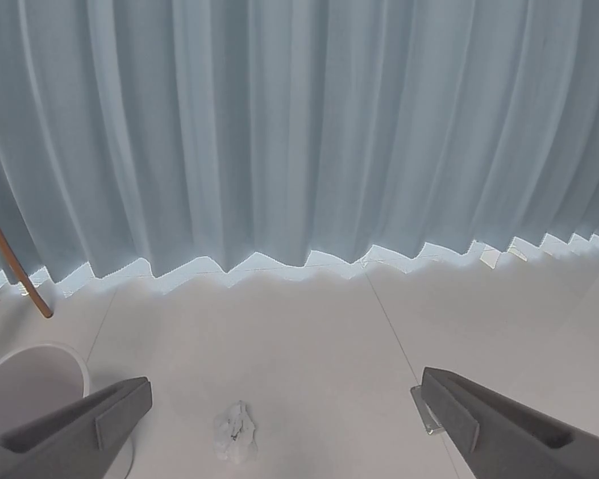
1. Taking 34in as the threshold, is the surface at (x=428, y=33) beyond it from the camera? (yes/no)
No.
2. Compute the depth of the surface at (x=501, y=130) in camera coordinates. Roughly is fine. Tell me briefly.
In camera coordinates, the surface at (x=501, y=130) has a depth of 26in.
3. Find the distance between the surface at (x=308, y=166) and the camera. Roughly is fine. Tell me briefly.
The surface at (x=308, y=166) lies at roughly 27in from the camera.
